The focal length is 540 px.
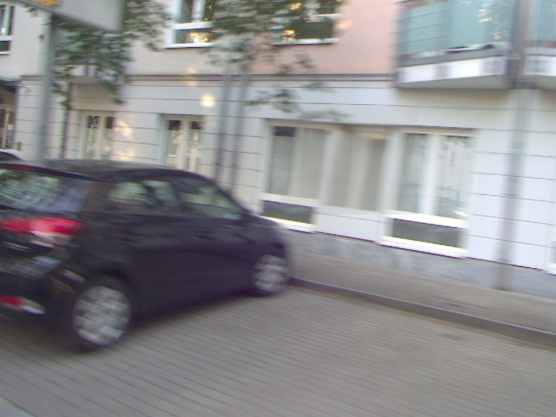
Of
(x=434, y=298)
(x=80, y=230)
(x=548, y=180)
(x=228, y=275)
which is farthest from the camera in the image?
(x=548, y=180)

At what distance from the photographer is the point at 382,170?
30.3ft

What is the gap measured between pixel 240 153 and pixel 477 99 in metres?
4.79

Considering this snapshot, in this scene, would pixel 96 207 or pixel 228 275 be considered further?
pixel 228 275

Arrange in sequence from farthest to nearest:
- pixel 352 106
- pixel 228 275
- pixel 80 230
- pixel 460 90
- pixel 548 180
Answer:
1. pixel 352 106
2. pixel 460 90
3. pixel 548 180
4. pixel 228 275
5. pixel 80 230

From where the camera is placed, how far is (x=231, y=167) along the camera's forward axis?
11.1 m

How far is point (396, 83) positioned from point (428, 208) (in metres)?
2.10

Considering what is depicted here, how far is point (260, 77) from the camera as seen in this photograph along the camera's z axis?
1074cm

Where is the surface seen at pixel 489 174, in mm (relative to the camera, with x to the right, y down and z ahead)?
(3294, -516, 8168)

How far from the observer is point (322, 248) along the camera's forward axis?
32.3 feet

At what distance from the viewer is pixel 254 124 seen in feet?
35.7

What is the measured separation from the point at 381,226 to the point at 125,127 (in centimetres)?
694

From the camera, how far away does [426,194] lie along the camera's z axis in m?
8.94

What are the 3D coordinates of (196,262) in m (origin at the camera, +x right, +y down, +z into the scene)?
(-0.78, 0.51, 5.40)

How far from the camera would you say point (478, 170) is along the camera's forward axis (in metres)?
8.28

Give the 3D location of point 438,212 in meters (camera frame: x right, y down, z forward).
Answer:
(2.70, 0.06, 8.86)

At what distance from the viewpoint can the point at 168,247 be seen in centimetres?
505

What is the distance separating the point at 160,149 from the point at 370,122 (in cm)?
541

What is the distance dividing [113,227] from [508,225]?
577cm

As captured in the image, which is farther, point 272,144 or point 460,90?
point 272,144

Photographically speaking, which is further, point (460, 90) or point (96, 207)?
point (460, 90)

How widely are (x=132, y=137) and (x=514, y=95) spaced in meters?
8.59

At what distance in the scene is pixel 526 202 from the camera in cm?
784
